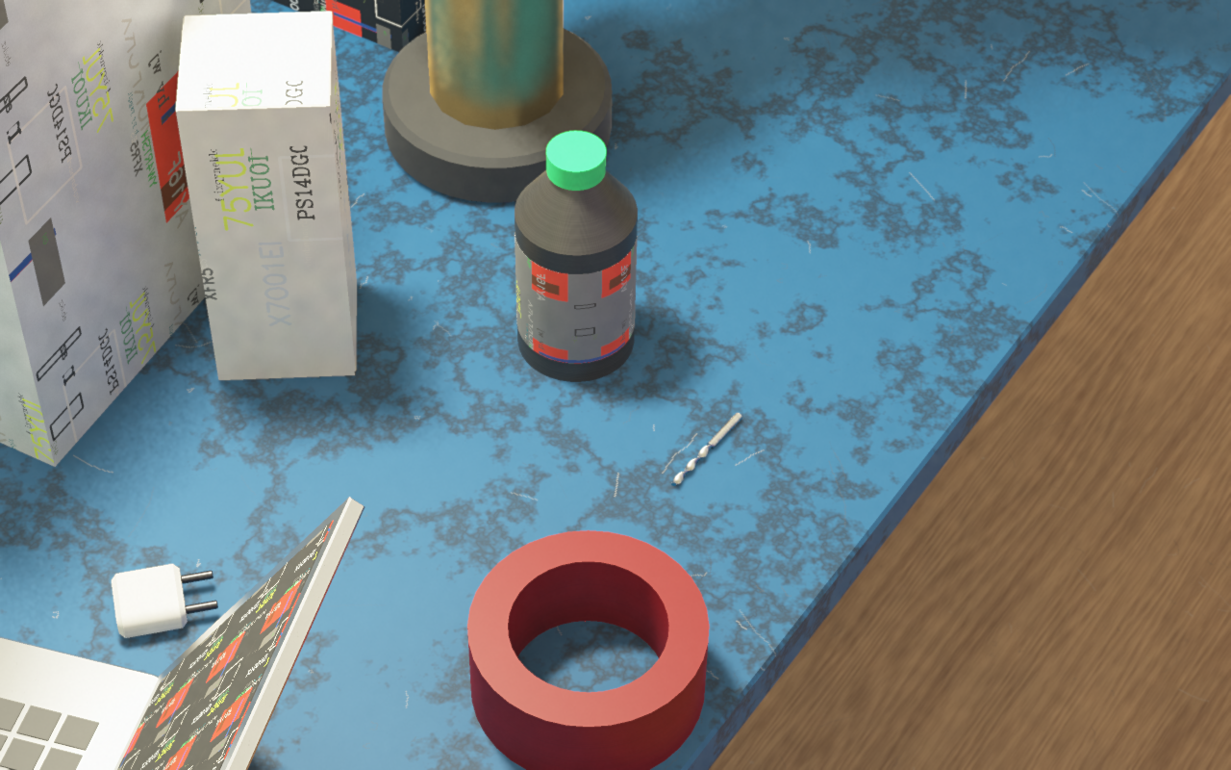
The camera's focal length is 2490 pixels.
(1) How far is point <877, 660> from me, looking through this camera? Use meters. Roughly is fine. Tell me briefly.
Solution: 2.0 m or so.
(2) So how far away from us is the bottle at <575, 264> in this picture? Use meters. Roughly is fine. Tell me briefly.
Solution: About 1.3 m from the camera.
(3) How far away does point <830, 392> sit from the point where this was shot? Use meters. Roughly is fine. Tell me briefly.
Solution: About 1.3 m from the camera.
(4) How much further away from here is point <370, 10> than point <318, 169>? Use meters. Roughly is fine. Tell me briefly.
Solution: Approximately 0.3 m.
(5) How far away does the box at <269, 192> sit from the point where this was shot? Use meters. Roughly is fine. Tell me briefly.
Solution: 1.2 m from the camera.
(6) From where this photo was taken, how far away is point <1060, 311>? Use meters. Roughly is fine. Answer in a sentence.
Solution: It's about 1.4 m away.
(7) depth from camera for point <708, 505>
Use meters. Roughly is fine. Tell me briefly.
Solution: About 1.3 m from the camera.
(8) Compute the depth of point <130, 434> in camera coordinates. Use meters. Roughly is fine. Tell me briefly.
Solution: Looks like 1.3 m.
